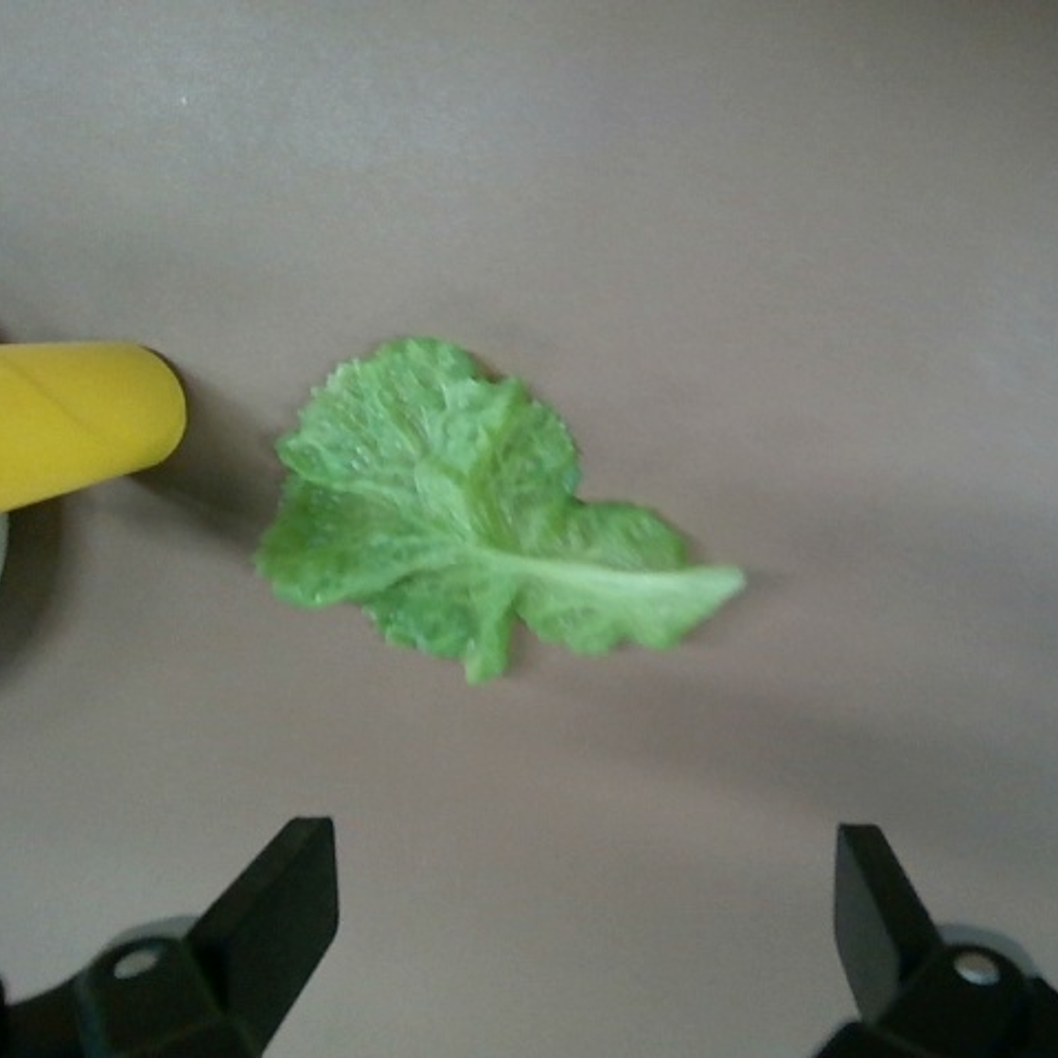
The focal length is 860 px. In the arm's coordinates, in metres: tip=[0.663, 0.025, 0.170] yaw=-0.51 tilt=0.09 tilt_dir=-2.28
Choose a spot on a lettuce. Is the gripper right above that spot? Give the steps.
Lettuce: at (430, 512)
Spot straight below the gripper: (621, 619)
Gap right in the image ~ -0.068 m
Gap up in the image ~ 0.038 m
Image right, in the arm's axes = (cos(yaw), sin(yaw)) = (cos(-0.51), sin(-0.51)) = (0.873, -0.488)
Image up, in the arm's axes = (-sin(yaw), cos(yaw)) = (0.488, 0.873)
Move = gap right * image right + gap up * image up = -0.068 * (0.873, -0.488) + 0.038 * (0.488, 0.873) = (-0.041, 0.066) m
New position = tip + move = (0.663, 0.025) + (-0.041, 0.066) = (0.622, 0.091) m
Distance to move = sqrt((-0.041)**2 + 0.066**2) = 0.078 m
Lined up (within 0.02 m)? 0.078 >= 0.02, so no
